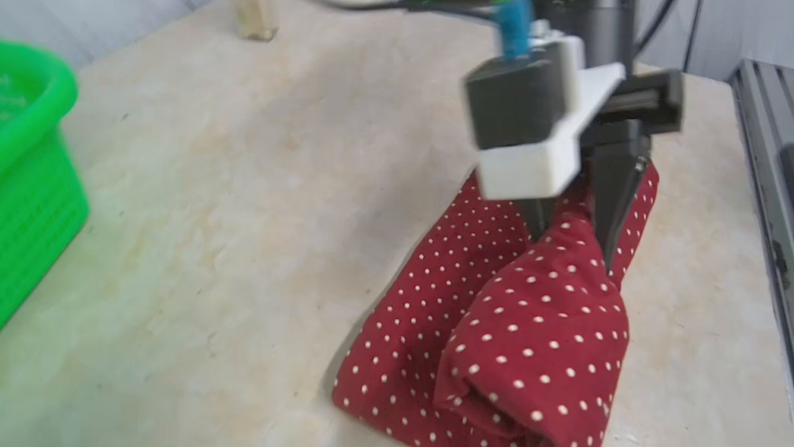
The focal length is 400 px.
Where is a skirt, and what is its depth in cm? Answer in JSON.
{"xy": [530, 331], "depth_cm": 16.2}
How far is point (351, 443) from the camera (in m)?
0.211
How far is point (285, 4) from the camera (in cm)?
55.0
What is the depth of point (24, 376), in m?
0.218
